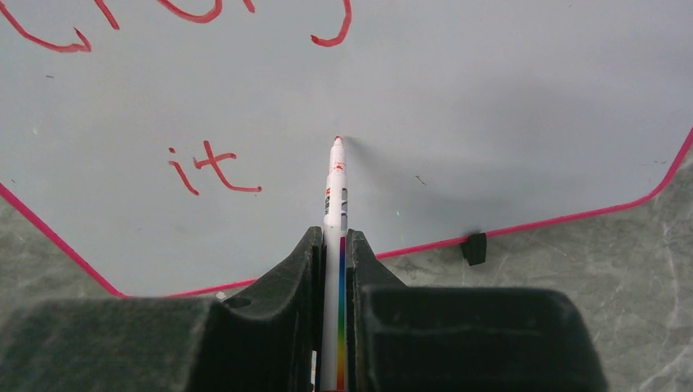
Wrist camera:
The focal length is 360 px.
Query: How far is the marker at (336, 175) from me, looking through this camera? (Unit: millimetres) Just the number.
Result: 163
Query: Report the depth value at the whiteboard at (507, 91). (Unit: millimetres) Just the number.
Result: 190
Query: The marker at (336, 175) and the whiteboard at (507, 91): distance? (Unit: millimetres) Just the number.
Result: 106
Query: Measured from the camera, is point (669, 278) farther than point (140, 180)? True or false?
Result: true
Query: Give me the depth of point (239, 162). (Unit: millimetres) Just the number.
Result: 201
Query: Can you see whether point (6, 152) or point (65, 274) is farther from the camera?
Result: point (65, 274)
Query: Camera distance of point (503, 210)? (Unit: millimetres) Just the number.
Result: 253
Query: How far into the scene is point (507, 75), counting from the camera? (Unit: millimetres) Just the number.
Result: 184
